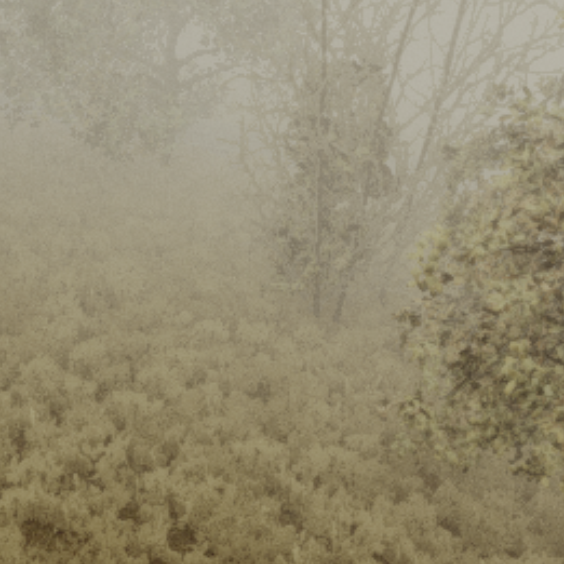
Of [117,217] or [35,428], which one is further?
[117,217]

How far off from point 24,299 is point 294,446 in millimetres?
5194

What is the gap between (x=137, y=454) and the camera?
807 centimetres

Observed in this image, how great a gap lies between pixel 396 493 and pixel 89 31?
15602 millimetres

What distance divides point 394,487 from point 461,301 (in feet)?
12.6

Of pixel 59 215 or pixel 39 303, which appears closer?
pixel 39 303

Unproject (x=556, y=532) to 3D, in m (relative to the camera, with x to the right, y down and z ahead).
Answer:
(2.88, 2.69, 7.41)

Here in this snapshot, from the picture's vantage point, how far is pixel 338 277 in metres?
13.0

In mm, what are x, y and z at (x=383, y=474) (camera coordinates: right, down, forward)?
(1193, 2343, 8259)

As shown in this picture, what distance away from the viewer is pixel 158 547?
6538mm

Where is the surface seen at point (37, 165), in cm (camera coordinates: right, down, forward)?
(-729, -337, 2034)

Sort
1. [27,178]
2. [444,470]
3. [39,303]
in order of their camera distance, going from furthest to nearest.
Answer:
[27,178], [39,303], [444,470]

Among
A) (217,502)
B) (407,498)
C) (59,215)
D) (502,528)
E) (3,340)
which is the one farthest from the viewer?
(59,215)

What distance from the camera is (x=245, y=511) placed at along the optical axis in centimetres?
660

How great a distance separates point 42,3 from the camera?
1708 cm

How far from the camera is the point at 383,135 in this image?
12.3 metres

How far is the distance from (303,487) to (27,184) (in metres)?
12.7

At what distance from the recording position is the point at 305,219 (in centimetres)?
1175

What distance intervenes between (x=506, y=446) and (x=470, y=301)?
4477 mm

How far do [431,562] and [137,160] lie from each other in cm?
1875

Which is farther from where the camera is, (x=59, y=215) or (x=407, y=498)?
(x=59, y=215)

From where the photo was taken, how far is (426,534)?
753cm

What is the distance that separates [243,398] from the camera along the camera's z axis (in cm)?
961
